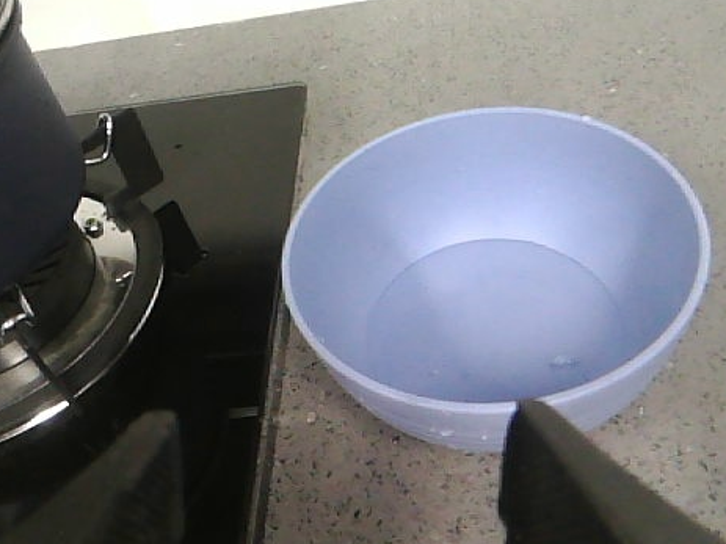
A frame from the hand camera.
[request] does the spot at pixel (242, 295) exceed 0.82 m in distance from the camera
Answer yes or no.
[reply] no
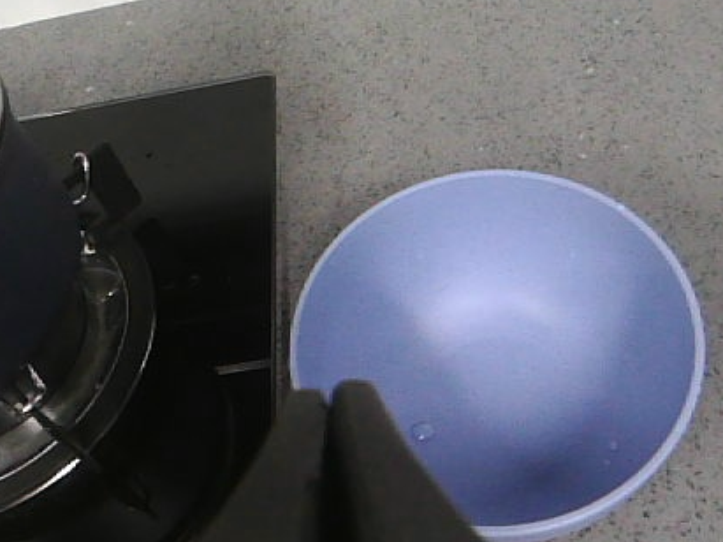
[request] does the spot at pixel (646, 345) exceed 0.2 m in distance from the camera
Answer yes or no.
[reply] yes
